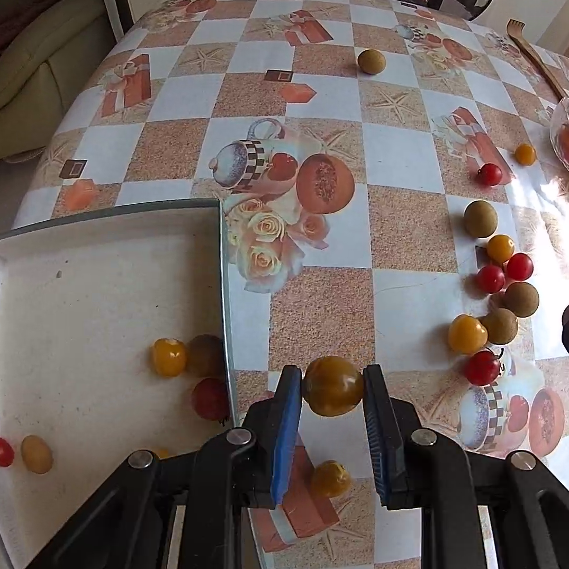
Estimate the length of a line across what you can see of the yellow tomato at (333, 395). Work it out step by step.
Actual size ≈ 2.3 cm
Edge pixels: (333, 355), (333, 417)
Size in the image = 417 − 355 = 62 px
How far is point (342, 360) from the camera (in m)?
0.117
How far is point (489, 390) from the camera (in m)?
0.197
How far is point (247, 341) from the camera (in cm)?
18.7
